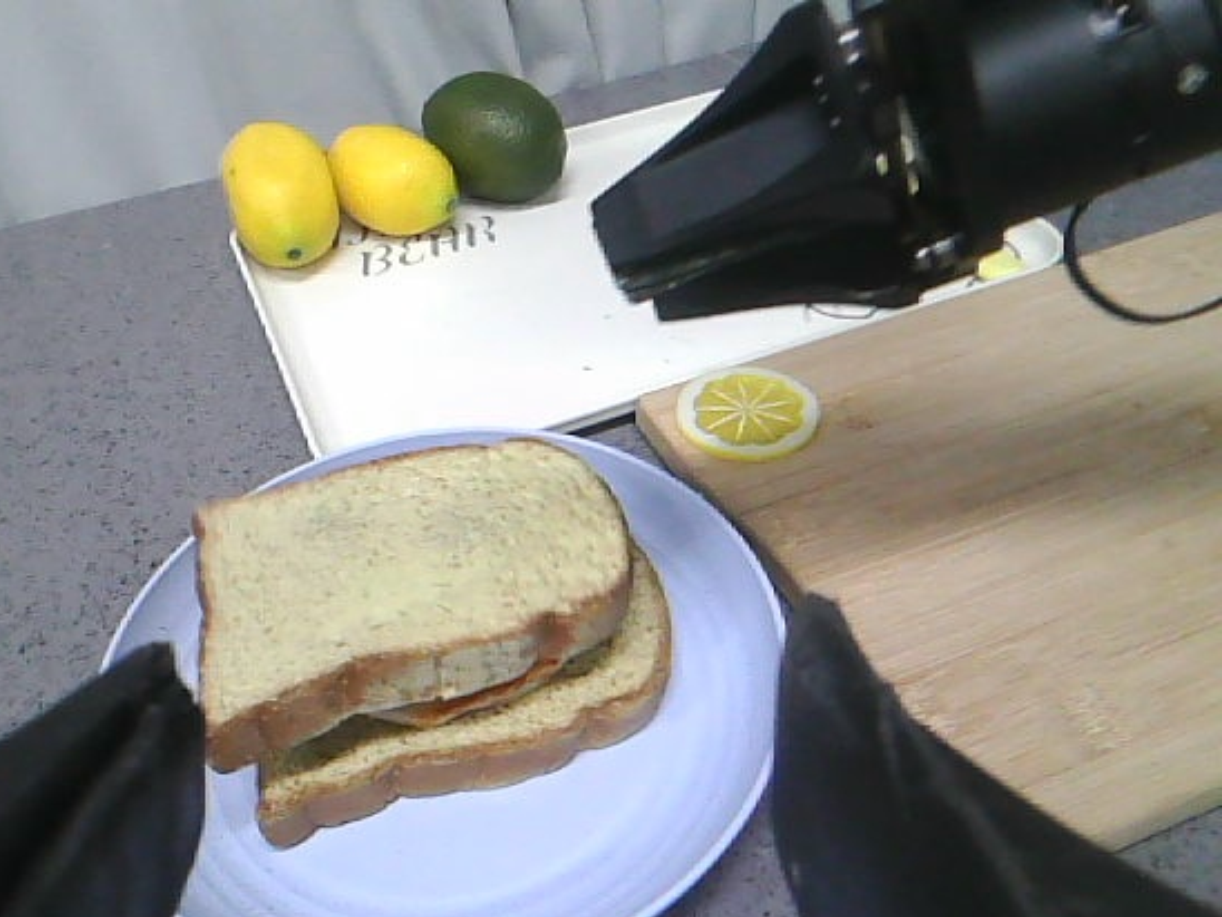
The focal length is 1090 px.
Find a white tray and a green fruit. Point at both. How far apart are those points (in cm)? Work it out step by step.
White tray: pixel (496, 322), depth ≈ 54.6 cm
Green fruit: pixel (496, 128), depth ≈ 59.5 cm
Gap in the image plane ≈ 11.2 cm
Depth gap = 59.5 - 54.6 = 4.9 cm
Total distance = √(gap in the image plane² + depth gap²) = √(11.2² + 4.9²) = 12.2 cm
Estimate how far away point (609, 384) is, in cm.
49.9
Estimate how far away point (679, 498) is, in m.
0.400
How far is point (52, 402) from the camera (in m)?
0.537
